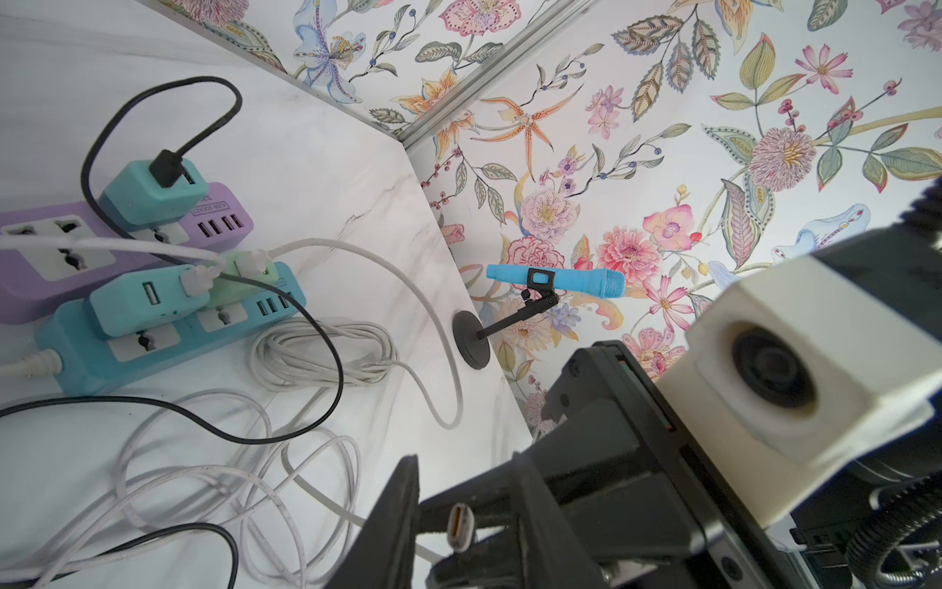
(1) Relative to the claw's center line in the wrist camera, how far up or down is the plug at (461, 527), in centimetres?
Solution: 1.2 cm down
